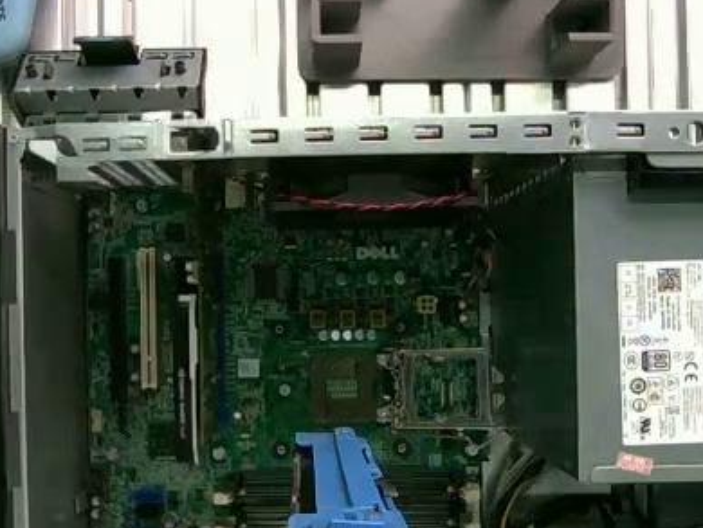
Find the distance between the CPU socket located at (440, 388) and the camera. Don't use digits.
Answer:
Seventeen inches
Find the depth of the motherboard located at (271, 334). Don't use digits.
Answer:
Seventeen inches
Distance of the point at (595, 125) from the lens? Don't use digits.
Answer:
Twelve inches
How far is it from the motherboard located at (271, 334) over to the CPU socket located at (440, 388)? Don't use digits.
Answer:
Four inches
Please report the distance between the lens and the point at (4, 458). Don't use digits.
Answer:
Eleven inches
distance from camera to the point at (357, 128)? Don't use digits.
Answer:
Eleven inches
